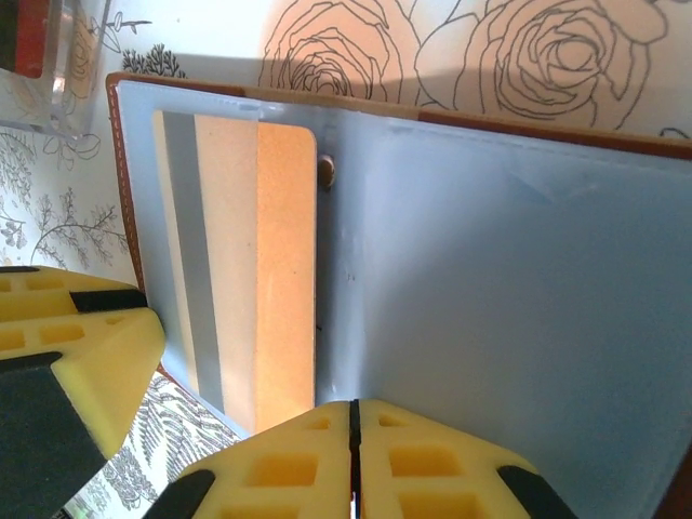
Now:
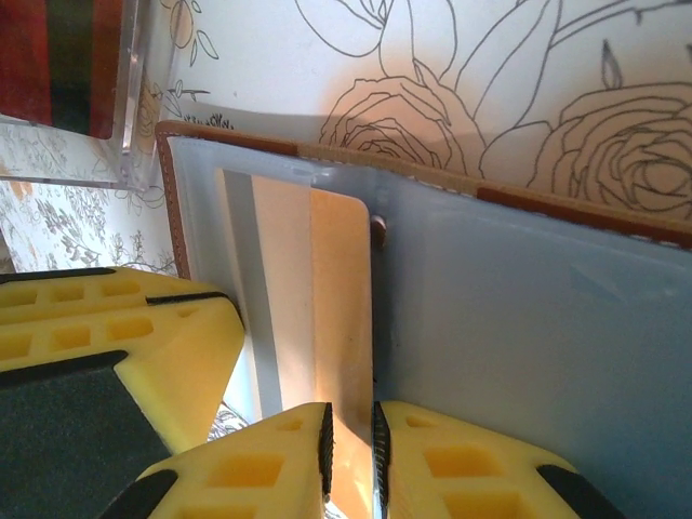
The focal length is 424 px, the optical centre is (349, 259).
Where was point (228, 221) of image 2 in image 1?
[168, 147]
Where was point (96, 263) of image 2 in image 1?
[19, 234]
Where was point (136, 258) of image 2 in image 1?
[66, 220]
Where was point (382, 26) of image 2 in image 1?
out of view
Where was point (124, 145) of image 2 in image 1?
[55, 89]
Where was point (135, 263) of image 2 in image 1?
[65, 225]
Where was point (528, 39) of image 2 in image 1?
out of view
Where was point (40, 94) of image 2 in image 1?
out of view
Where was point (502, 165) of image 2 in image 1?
[435, 62]
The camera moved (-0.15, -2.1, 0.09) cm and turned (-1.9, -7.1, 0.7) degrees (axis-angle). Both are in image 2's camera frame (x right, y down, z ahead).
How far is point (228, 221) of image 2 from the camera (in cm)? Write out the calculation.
In image 1: (168, 147)
Lens distortion: small
Without the rotation = (168, 147) rotated by (1.9, 7.1, -0.7) degrees = (225, 139)
Disparity in y = 139 − 221 = -82 px
Pixels from centre = 139 − 259 = -120 px
Depth = (focal length × move down − pixels from centre × move ahead) ÷ disparity = (424 × (-2.1) − (-120) × 0.09) ÷ (-82) = (-890.4 − (-10.8)) ÷ (-82) = -879.6 ÷ (-82) = 10.7 cm
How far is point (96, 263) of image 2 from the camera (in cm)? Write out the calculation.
In image 1: (19, 234)
Lens distortion: small
Without the rotation = (19, 234) rotated by (1.9, 7.1, -0.7) degrees = (95, 226)
Disparity in y = 226 − 263 = -37 px
Pixels from centre = 226 − 259 = -33 px
Depth = (focal length × move down − pixels from centre × move ahead) ÷ disparity = (424 × (-2.1) − (-33) × 0.09) ÷ (-37) = (-890.4 − (-2.97)) ÷ (-37) = -887.43 ÷ (-37) = 24.0 cm
